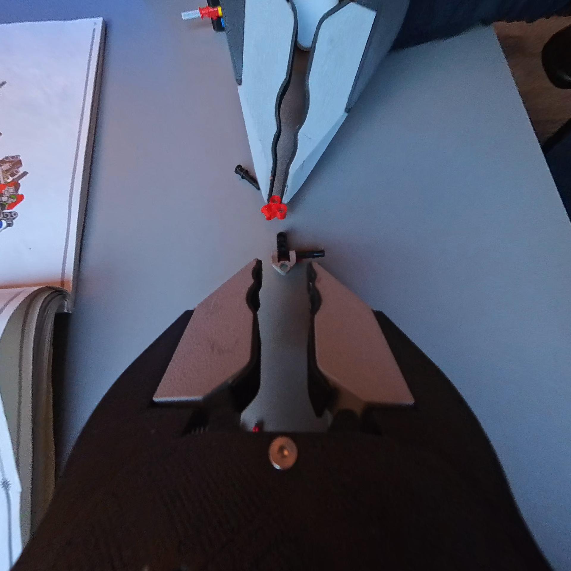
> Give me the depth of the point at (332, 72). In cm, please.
Approximately 12.8cm.
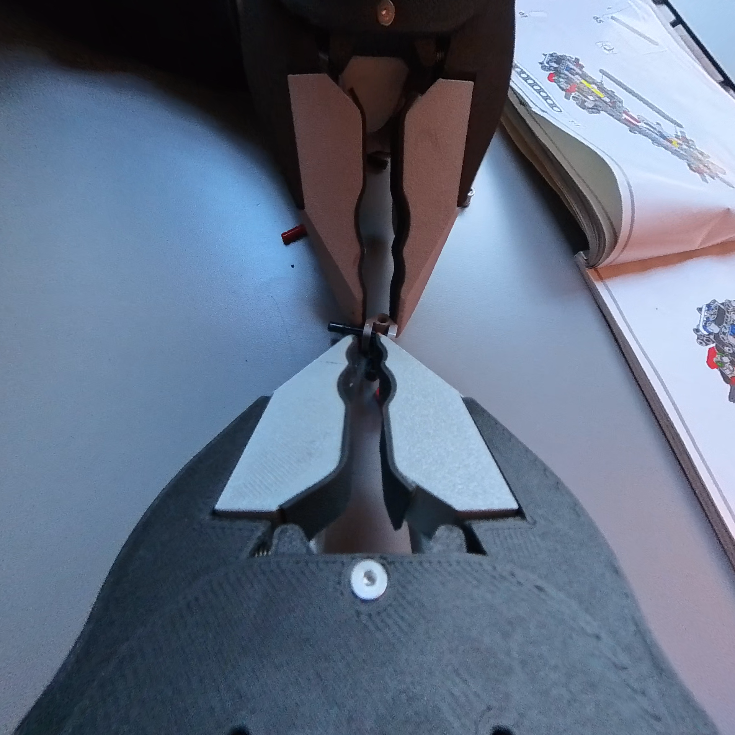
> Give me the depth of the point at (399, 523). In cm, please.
Approximately 13.4cm.
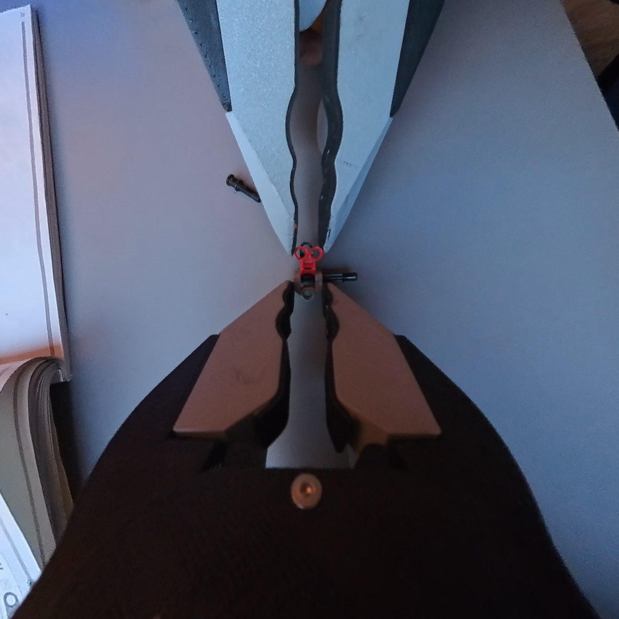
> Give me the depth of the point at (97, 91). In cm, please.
Approximately 18.2cm.
